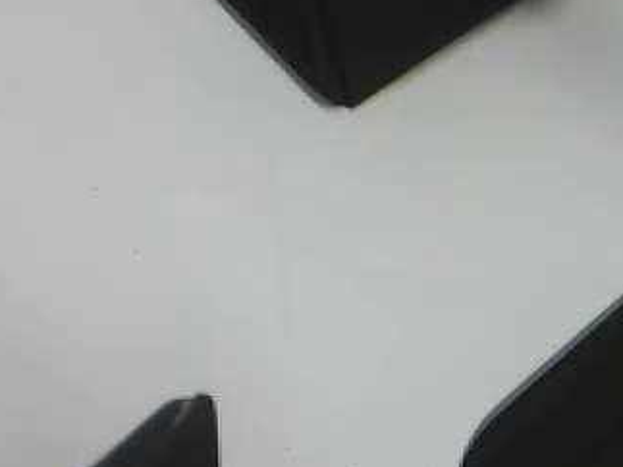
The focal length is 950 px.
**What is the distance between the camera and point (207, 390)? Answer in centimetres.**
35.4 cm, roughly.

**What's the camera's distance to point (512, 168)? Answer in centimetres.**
It's roughly 39.3 cm from the lens.

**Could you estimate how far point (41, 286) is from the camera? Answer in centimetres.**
That's 37.8 cm.

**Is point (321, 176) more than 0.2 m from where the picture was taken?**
yes

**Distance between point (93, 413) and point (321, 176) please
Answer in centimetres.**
Close to 12.7 cm.

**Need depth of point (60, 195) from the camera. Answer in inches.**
Roughly 15.7 in from the viewpoint.

